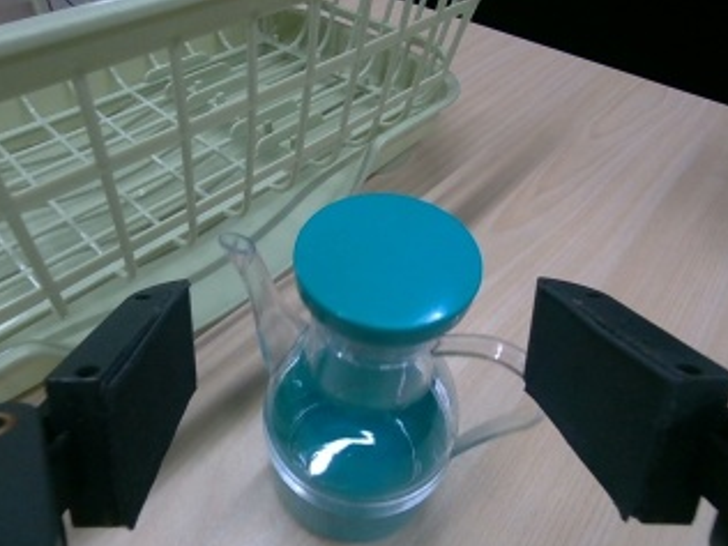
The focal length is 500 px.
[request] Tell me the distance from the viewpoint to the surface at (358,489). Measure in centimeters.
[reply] 14.9 cm
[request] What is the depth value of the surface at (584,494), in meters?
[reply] 0.203 m
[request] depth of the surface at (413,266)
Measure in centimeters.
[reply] 11.3 cm
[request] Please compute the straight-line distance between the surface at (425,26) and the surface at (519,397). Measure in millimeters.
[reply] 184 mm
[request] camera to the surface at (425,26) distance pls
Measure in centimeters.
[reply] 25.1 cm
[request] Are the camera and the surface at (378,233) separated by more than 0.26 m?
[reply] no
